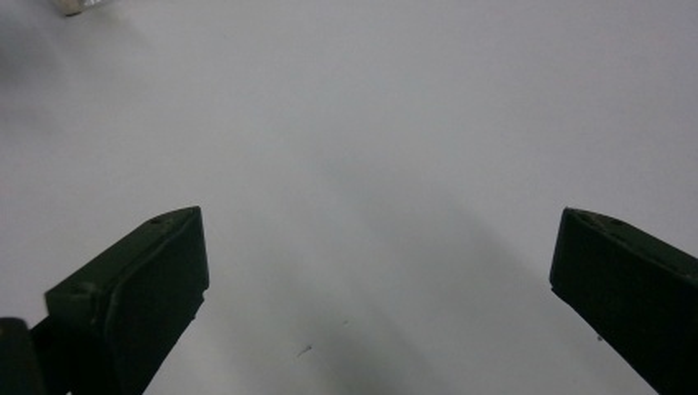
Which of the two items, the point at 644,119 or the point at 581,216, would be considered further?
the point at 644,119

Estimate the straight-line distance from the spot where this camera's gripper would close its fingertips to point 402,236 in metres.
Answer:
0.061

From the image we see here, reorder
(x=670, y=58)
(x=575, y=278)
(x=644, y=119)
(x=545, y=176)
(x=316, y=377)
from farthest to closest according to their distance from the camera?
(x=670, y=58) > (x=644, y=119) > (x=545, y=176) > (x=316, y=377) > (x=575, y=278)

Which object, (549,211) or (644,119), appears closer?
(549,211)

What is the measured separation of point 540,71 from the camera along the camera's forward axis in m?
0.230

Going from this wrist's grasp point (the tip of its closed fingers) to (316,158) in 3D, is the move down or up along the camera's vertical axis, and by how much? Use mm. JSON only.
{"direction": "up", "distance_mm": 27}

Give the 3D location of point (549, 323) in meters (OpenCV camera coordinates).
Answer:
(0.085, 0.054, 0.151)

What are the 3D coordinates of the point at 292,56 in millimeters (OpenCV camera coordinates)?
(-36, -91, 232)

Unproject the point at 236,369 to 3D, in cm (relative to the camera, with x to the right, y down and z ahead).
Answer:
(-4.4, 6.8, 14.0)

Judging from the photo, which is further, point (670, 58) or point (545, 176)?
point (670, 58)

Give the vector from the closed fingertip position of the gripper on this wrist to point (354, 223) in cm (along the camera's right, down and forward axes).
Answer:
(-0.6, 0.6, 6.1)

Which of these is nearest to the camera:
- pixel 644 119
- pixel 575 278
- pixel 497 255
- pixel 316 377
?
pixel 575 278

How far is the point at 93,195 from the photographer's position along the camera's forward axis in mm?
177

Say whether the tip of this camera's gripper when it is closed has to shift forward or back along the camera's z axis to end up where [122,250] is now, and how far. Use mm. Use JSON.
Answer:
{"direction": "back", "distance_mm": 45}

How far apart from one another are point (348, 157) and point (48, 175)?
154 mm

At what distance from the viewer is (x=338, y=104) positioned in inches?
8.31

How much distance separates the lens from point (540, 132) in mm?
204

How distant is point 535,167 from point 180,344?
19.1 cm

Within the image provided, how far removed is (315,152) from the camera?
193 mm

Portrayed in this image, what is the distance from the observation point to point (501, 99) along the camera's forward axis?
21.6 cm

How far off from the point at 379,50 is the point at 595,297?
0.201m

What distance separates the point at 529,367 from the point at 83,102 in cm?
26.7

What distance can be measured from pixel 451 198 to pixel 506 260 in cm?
3.9

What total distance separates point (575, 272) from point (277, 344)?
11.1cm

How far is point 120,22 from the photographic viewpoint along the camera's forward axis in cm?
24.5

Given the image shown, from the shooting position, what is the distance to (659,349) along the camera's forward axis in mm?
65

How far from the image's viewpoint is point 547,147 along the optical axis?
199 mm
